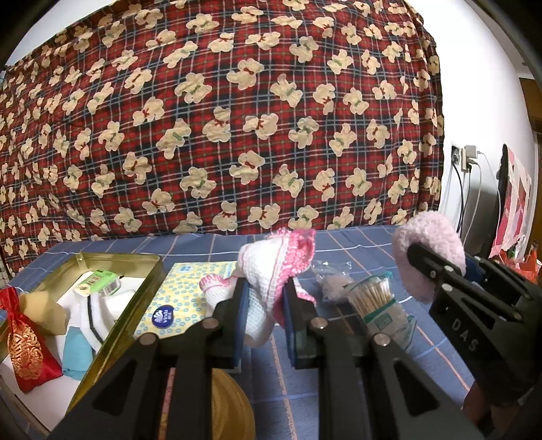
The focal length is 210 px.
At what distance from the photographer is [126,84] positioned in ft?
0.958

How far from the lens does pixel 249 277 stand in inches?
4.54

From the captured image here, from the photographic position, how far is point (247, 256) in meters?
0.119

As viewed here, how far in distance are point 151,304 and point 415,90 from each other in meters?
0.791

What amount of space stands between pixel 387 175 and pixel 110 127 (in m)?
0.693

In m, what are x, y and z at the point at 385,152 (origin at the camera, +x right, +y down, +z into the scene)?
(0.314, -0.205, 0.446)

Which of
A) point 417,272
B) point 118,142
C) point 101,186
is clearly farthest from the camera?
point 101,186

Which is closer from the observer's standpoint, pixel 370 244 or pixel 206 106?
pixel 206 106

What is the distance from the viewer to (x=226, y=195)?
440 millimetres

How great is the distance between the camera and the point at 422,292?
12.0 cm

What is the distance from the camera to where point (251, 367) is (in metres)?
0.163

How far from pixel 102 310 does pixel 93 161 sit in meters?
0.388

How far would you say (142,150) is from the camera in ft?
1.174

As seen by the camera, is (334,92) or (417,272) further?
(334,92)

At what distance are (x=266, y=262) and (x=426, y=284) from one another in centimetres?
12.1

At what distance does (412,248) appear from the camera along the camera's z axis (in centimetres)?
13.1

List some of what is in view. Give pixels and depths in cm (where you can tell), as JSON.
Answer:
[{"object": "yellow Vinda tissue pack", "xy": [176, 301], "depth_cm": 17.5}, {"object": "gold lid", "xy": [230, 399], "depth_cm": 9.2}, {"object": "red brocade pouch", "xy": [27, 349]}, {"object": "gold tin box", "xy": [135, 305], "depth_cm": 17.8}, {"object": "clear bag", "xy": [331, 278]}]

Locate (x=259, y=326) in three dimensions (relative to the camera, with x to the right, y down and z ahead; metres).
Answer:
(-0.003, 0.055, 0.111)
